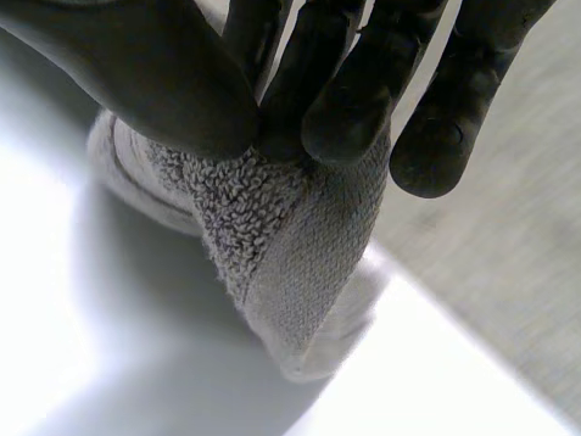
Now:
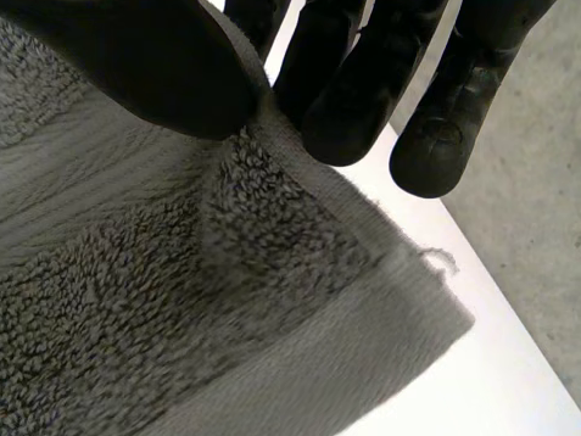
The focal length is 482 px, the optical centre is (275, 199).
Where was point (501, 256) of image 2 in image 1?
[519, 354]
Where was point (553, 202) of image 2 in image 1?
[552, 287]
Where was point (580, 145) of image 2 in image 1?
[558, 226]
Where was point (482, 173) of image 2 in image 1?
[474, 272]
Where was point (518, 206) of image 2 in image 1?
[519, 298]
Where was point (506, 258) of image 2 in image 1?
[525, 355]
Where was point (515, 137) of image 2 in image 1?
[495, 230]
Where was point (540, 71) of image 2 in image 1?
[497, 166]
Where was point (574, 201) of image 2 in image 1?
[572, 281]
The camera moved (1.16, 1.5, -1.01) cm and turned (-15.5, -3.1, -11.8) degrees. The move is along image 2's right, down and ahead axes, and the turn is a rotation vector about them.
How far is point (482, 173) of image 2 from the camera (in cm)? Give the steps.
Same point in image 1: (474, 272)
Lens distortion: small
With the camera's turn undone = (474, 272) rotated by (15.5, 3.1, 11.8) degrees = (496, 184)
Disparity in x = 496 - 482 = 14 px
Pixels from centre = 496 - 275 = 221 px
Depth = (focal length * move right - pixels from centre * move ahead) / disparity = (482 * 1.16 - 221 * (-1.01)) / 14 = (559.12 - (-223.21)) / 14 = 782.33 / 14 = 55.9 cm
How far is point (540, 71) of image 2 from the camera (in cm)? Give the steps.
Same point in image 1: (497, 166)
Lens distortion: small
With the camera's turn undone = (497, 166) rotated by (15.5, 3.1, 11.8) degrees = (556, 81)
Disparity in x = 556 - 540 = 16 px
Pixels from centre = 556 - 275 = 281 px
Depth = (focal length * move right - pixels from centre * move ahead) / disparity = (482 * 1.16 - 281 * (-1.01)) / 16 = (559.12 - (-283.81)) / 16 = 842.93 / 16 = 52.7 cm
